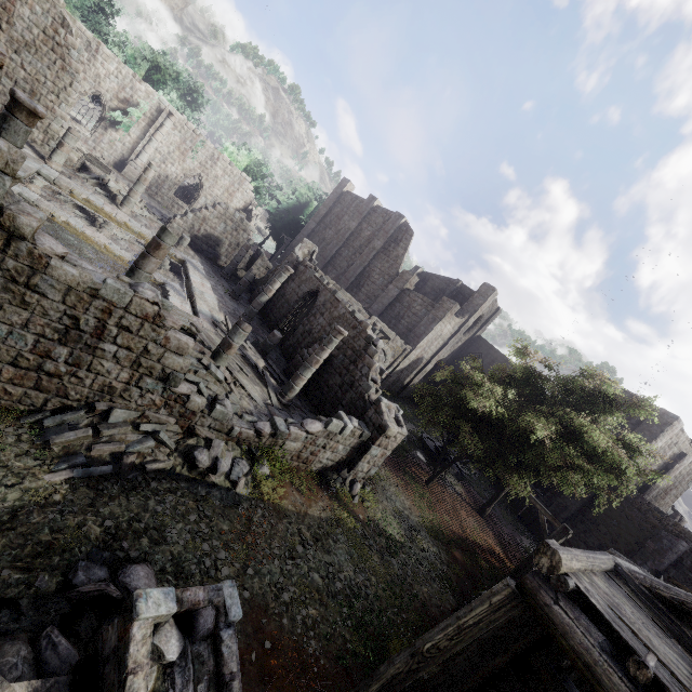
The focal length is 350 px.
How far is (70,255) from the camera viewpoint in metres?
6.79

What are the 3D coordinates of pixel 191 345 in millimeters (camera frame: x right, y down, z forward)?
(-3695, -13, 8297)

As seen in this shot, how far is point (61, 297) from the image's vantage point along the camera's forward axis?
6645 mm

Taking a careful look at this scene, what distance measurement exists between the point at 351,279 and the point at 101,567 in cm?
3109

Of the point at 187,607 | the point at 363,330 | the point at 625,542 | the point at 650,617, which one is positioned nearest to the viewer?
the point at 187,607

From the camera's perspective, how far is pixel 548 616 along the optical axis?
5117 mm

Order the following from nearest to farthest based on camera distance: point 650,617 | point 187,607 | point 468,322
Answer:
point 187,607
point 650,617
point 468,322

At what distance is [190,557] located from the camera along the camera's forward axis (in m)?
7.27

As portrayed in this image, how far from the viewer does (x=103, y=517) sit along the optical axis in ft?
22.1

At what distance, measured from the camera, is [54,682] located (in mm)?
3543

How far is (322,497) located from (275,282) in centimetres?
1162

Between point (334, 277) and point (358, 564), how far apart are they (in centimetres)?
2943

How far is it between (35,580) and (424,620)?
1012 centimetres

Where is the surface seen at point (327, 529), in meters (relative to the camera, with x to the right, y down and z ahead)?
(-0.60, 5.80, 10.95)

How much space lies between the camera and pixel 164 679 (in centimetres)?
372

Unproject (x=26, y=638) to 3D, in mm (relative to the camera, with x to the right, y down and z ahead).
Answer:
(-4076, 3731, 4414)

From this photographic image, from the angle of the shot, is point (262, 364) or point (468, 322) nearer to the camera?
point (262, 364)

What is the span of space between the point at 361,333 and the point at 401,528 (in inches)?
339

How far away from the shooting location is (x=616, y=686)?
437 centimetres

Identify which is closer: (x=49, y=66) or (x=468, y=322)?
(x=49, y=66)

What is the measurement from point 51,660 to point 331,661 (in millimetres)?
5466

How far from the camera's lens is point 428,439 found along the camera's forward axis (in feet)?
90.0

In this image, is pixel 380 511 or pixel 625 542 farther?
pixel 625 542
